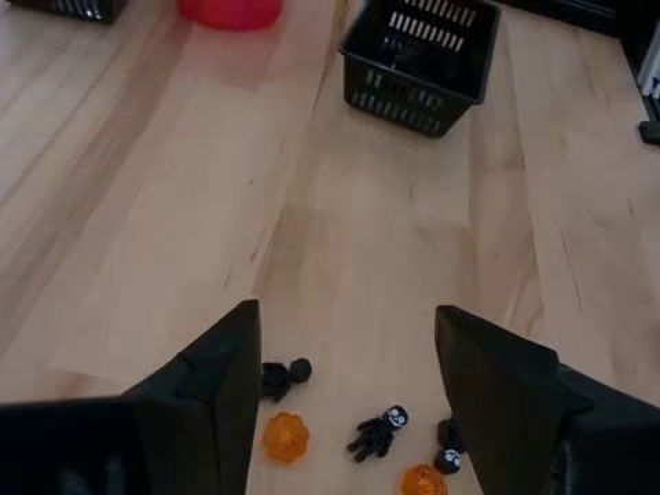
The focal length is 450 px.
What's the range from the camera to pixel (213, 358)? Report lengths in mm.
Maybe 73mm.
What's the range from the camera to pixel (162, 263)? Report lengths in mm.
Maybe 265mm.
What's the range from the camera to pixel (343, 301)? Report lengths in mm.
Maybe 274mm.
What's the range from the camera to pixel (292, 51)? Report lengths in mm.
Maybe 401mm.
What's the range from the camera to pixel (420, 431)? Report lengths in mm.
Maybe 239mm.
